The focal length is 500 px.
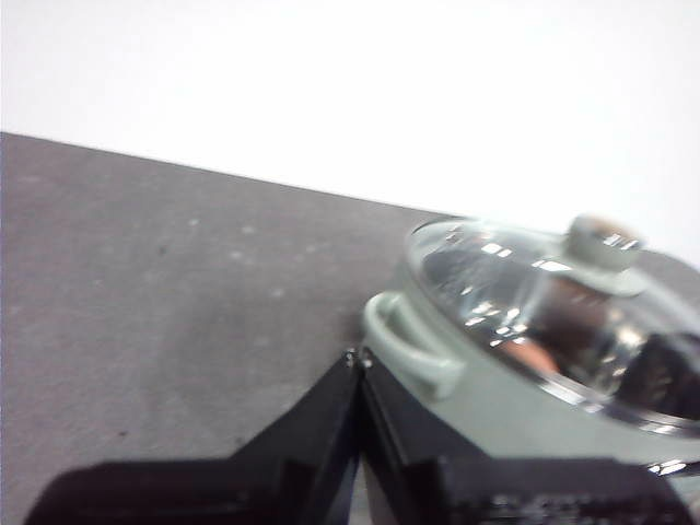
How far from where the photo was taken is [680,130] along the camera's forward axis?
93.2 cm

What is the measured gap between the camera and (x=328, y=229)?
0.716 metres

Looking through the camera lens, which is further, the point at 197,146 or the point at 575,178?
the point at 575,178

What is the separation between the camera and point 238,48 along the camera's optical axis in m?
0.707

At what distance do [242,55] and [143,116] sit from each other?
16.9 cm

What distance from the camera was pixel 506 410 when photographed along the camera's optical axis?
25.7 centimetres

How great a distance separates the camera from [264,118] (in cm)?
76.7

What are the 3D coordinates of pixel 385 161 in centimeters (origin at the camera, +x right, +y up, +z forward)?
(4.7, 17.5, 84.9)

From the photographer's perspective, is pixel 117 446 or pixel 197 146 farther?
pixel 197 146

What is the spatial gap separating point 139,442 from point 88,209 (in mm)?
350

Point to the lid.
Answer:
[547, 307]

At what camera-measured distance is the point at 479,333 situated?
0.269 m

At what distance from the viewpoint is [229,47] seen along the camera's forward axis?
70.4 centimetres

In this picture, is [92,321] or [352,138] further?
[352,138]

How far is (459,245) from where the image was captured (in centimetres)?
39.1

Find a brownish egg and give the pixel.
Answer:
[527,354]

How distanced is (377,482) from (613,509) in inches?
2.02

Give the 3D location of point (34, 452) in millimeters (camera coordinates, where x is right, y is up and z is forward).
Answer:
(-188, -110, 289)

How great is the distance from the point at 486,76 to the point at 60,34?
2.013ft
